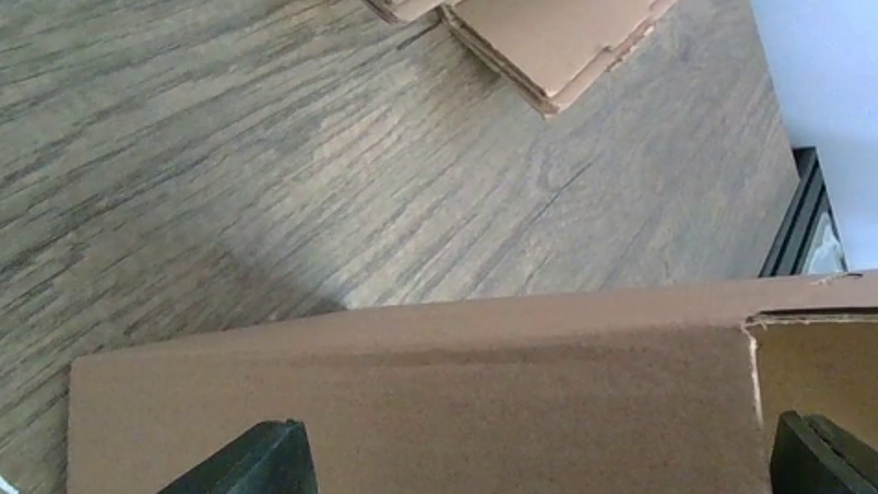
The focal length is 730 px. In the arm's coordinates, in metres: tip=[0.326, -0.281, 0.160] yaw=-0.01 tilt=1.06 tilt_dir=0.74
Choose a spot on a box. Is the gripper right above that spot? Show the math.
Box: pixel (540, 463)
Where the gripper would land: (542, 461)
Error right in the image ≈ -0.002 m
Error up in the image ≈ 0.001 m
Image right, in the arm's axes = (cos(yaw), sin(yaw)) = (cos(-0.01), sin(-0.01)) = (1.000, -0.010)
Image up, in the arm's axes = (-sin(yaw), cos(yaw)) = (0.010, 1.000)
Move = error right * image right + error up * image up = -0.002 * (1.000, -0.010) + 0.001 * (0.010, 1.000) = (-0.002, 0.001) m
Goal = tip + move = (0.326, -0.281) + (-0.002, 0.001) = (0.324, -0.280) m
Distance to move = sqrt((-0.002)^2 + 0.001^2) = 0.002 m
Lined up (within 0.02 m)? 0.002 < 0.02, so yes
